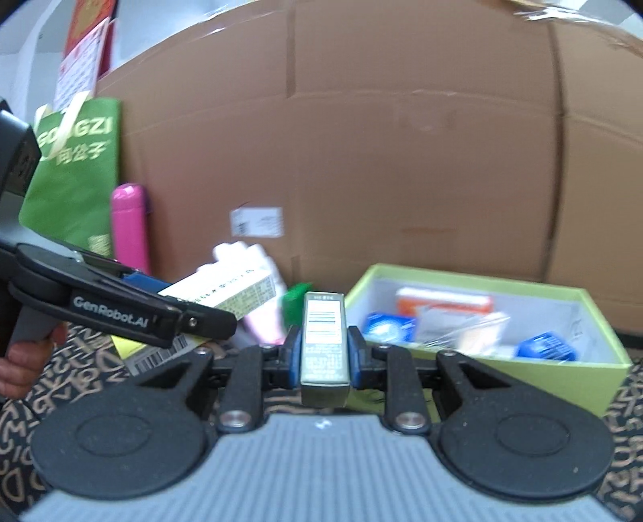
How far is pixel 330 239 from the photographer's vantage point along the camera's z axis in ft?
1.282

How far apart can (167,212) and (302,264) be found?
27.1cm

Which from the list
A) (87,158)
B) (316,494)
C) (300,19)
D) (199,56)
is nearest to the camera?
(316,494)

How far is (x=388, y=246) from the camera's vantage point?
0.368 m

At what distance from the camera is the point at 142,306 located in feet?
0.363

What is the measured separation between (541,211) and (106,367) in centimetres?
56.6

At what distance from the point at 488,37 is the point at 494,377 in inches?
14.55

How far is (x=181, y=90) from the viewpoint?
39.2 cm

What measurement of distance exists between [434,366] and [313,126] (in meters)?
0.335

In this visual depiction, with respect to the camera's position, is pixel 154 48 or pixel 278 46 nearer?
pixel 278 46

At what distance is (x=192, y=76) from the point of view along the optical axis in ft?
1.241

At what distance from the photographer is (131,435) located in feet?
0.133

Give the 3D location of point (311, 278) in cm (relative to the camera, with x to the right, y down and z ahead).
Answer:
(-1.8, 2.8, 41.8)

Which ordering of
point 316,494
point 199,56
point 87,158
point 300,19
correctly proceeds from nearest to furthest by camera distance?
point 316,494, point 300,19, point 199,56, point 87,158

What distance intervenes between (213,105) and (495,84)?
0.389 m

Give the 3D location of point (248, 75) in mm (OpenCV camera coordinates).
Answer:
(-107, -259, 350)

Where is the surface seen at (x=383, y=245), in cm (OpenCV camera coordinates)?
(7.5, -1.7, 37.0)

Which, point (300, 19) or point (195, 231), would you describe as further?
point (195, 231)

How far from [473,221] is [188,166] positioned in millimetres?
428

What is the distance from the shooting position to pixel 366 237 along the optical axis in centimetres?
37.4

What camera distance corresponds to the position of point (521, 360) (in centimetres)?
18.2

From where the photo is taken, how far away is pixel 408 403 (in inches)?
2.38

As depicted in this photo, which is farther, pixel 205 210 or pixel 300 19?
pixel 205 210
